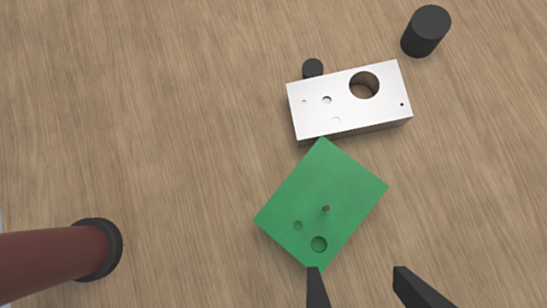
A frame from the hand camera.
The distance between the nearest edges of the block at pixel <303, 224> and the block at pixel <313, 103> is 0.5 cm.
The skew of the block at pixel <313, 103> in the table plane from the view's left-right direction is 11 degrees.
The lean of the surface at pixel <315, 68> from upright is 90 degrees.
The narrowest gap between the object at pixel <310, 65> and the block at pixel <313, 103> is 0.9 cm.
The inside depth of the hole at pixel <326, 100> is 1.0 cm.
